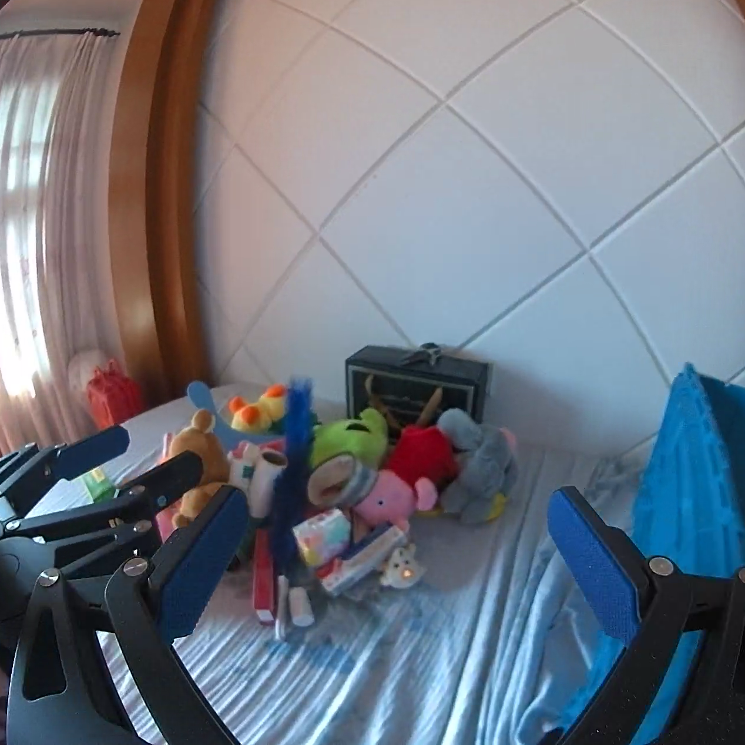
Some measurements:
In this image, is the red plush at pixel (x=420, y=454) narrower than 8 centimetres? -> No
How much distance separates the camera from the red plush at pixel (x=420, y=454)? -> It's about 53.8 centimetres away.
